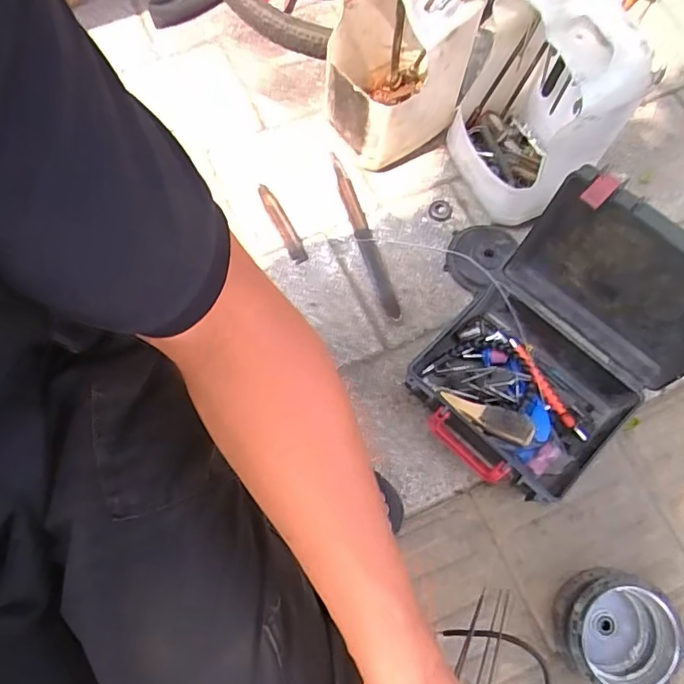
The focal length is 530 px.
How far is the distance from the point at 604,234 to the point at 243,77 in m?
0.778

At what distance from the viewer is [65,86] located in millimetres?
194

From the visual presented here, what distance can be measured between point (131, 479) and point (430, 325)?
633 millimetres

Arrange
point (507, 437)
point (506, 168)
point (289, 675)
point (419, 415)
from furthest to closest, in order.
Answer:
point (506, 168)
point (419, 415)
point (507, 437)
point (289, 675)

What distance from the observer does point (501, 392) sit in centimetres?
81.3

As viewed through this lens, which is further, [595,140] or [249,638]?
[595,140]

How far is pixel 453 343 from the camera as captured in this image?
2.812ft

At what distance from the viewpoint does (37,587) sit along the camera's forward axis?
0.347 m

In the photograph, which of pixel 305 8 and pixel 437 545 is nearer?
pixel 437 545

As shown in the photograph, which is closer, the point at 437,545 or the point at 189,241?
the point at 189,241

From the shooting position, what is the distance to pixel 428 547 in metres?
0.768

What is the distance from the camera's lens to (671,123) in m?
1.039

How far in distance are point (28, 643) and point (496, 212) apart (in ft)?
2.873

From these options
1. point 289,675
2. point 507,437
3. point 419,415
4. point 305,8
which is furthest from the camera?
point 305,8

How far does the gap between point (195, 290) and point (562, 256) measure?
0.637 m

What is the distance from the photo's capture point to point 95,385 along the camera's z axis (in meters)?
0.356

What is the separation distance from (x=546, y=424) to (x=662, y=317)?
0.693 feet

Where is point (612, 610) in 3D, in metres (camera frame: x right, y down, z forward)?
(0.376, 0.375, 0.737)

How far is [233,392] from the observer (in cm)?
29.8

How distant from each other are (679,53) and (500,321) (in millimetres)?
810

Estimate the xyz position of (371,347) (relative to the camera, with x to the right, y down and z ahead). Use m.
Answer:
(0.047, 0.010, 0.877)

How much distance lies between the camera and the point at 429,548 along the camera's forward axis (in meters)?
0.768

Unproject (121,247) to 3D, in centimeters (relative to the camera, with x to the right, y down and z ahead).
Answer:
(-9.5, -4.1, 22.5)
